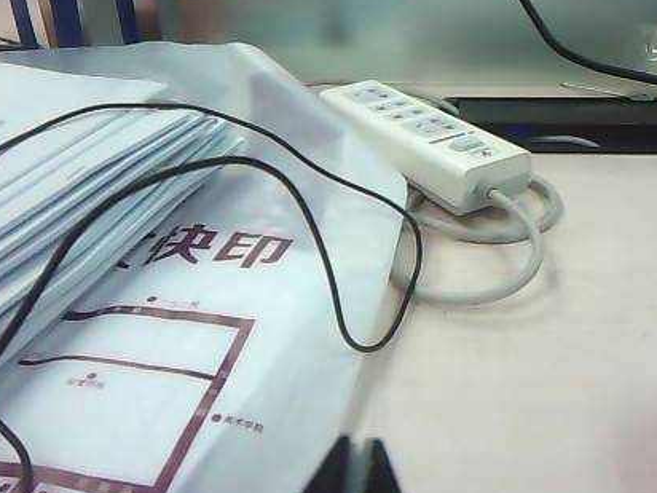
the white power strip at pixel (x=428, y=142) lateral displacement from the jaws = right by 0.005 m
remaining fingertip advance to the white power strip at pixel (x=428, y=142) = 0.357 m
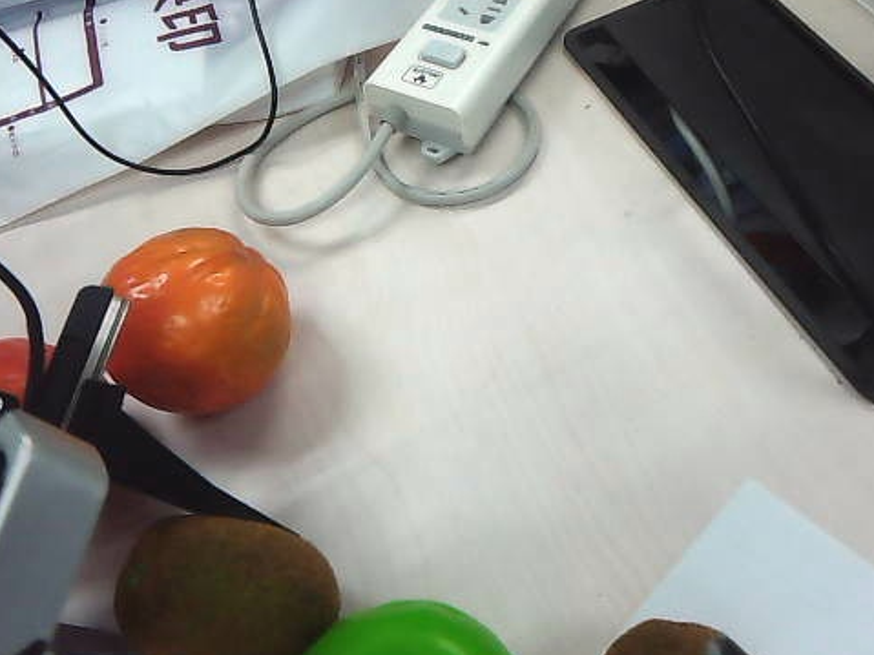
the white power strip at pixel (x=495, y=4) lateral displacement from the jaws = right by 0.019 m
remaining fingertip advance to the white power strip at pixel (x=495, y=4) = 0.392 m
